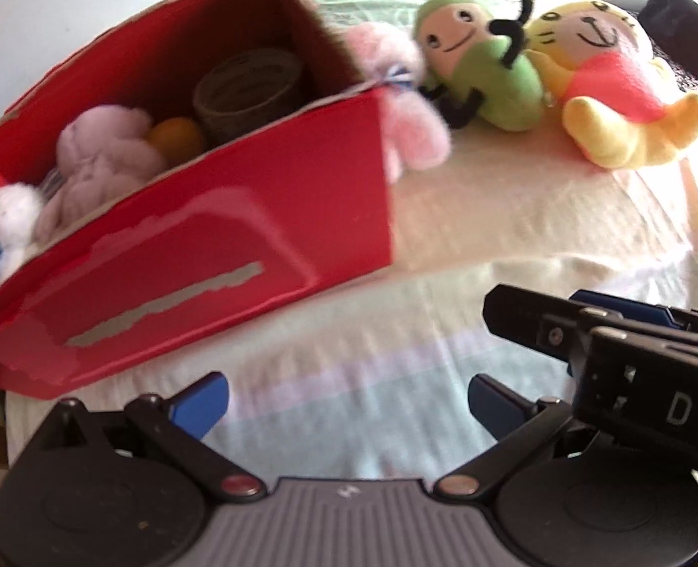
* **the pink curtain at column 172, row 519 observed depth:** can't see any pink curtain
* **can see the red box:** yep
